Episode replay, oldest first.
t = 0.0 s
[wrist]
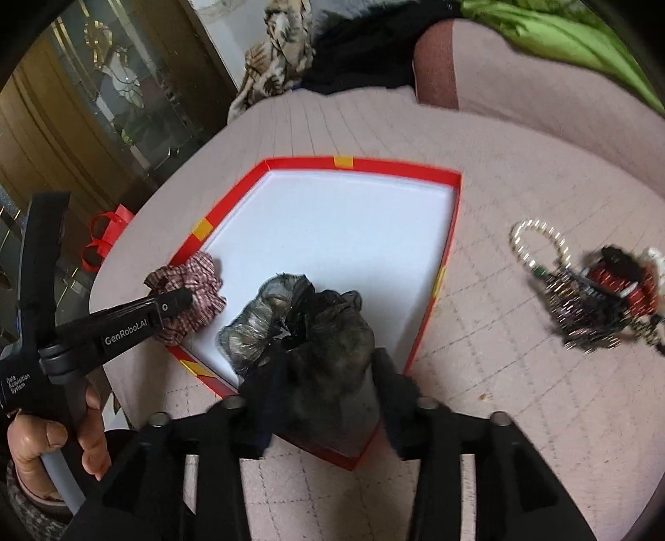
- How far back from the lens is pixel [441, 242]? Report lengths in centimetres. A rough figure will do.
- 20 cm
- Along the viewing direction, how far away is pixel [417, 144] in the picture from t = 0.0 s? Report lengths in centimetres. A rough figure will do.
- 30 cm
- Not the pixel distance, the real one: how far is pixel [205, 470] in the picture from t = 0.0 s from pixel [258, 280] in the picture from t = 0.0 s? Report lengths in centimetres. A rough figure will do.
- 19 cm
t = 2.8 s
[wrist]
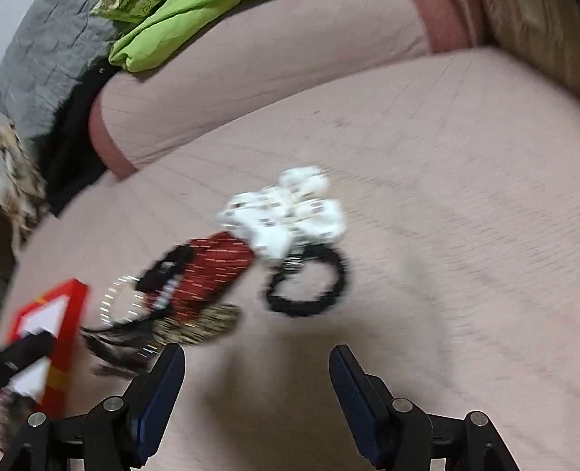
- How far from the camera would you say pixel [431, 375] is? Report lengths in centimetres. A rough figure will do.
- 12 cm
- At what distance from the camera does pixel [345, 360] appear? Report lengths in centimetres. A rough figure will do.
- 9 cm
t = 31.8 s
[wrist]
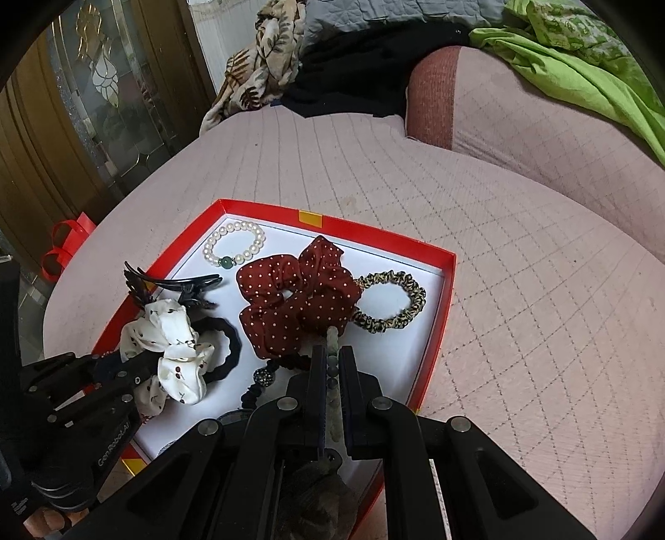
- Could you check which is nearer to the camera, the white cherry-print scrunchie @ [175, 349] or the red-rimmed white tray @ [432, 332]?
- the white cherry-print scrunchie
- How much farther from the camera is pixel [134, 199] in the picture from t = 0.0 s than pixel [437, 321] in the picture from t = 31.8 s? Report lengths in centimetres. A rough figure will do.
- 56 cm
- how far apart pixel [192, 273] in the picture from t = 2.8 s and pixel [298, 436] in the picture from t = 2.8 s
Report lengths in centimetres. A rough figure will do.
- 13 cm
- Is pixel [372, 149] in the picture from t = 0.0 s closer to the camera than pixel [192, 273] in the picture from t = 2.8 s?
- no
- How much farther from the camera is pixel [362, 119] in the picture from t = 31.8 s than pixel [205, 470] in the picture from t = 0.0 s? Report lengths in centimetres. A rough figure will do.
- 37 cm
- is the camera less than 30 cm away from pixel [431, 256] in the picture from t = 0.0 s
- yes
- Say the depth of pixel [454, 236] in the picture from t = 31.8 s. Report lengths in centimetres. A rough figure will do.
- 23 cm
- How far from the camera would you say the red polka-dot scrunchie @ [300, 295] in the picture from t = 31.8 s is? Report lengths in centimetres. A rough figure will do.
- 17 cm
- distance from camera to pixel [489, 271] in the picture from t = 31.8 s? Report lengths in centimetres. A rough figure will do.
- 20 cm
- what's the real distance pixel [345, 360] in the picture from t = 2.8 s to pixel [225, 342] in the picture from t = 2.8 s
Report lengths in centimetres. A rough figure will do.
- 11 cm
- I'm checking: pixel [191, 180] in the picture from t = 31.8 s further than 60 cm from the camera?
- no
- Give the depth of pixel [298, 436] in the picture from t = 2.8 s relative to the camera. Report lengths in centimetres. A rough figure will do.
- 12 cm
